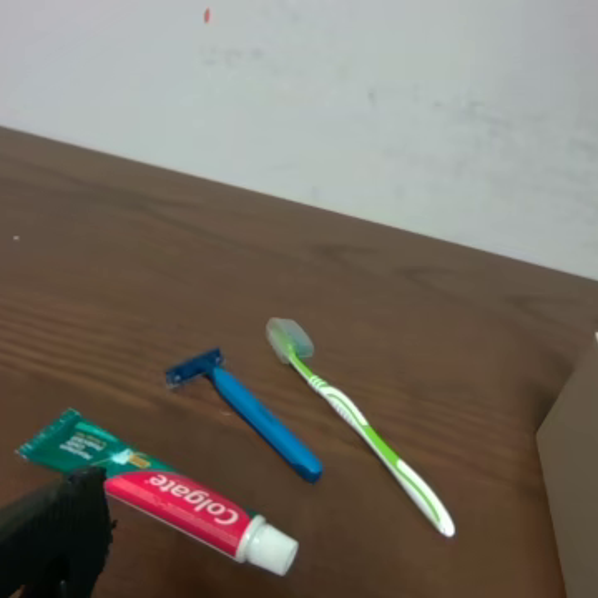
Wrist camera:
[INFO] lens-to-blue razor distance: 35 cm
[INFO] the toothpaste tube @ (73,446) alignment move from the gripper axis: left by 14 cm / down by 11 cm
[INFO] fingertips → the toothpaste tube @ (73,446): 23 cm
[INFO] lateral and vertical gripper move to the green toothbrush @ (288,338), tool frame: left by 5 cm / down by 12 cm
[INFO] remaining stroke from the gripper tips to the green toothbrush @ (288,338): 26 cm
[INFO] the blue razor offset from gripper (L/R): left by 10 cm
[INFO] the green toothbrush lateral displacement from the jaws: left by 5 cm
